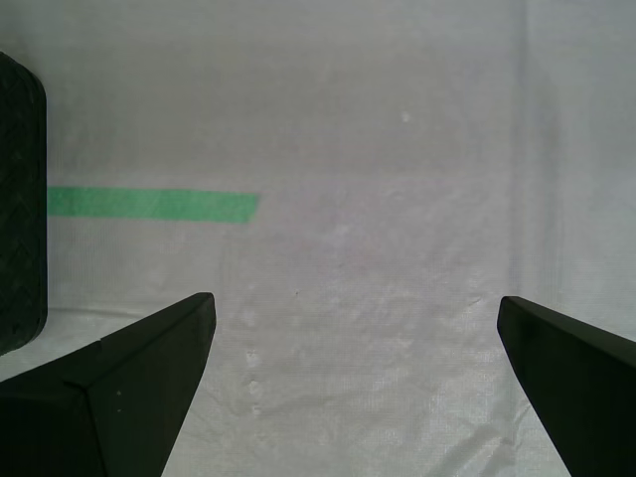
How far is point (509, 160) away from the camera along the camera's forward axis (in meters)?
0.245

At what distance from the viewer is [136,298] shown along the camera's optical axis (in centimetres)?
24.1

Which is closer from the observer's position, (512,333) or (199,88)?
(512,333)

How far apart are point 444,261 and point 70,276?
0.238 m

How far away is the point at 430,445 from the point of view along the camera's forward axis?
240 mm

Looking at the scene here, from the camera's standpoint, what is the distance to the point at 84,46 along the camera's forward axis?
0.798 ft

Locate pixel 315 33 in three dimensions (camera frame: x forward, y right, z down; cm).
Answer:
(24.4, -0.6, -13.3)

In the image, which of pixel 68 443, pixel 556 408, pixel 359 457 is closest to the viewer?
pixel 68 443

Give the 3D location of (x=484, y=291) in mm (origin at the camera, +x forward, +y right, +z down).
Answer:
(243, 101, 33)

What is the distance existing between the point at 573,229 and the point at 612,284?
44mm

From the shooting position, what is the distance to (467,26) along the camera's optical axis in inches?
9.71

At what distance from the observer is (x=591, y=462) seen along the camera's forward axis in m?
0.074

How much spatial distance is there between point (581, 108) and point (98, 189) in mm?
316

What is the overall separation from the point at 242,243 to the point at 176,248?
0.139 ft

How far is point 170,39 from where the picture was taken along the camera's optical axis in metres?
0.244

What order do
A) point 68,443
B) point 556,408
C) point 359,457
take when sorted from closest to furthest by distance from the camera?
1. point 68,443
2. point 556,408
3. point 359,457

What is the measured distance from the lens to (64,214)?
9.51 inches

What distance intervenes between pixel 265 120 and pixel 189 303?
0.570 ft

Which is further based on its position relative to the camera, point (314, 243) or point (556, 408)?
point (314, 243)

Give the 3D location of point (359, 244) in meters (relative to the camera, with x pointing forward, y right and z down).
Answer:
(0.243, 0.022, 0.003)

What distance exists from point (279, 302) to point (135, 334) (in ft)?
0.546

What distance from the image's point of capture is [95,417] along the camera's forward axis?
59mm

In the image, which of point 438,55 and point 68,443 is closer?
point 68,443
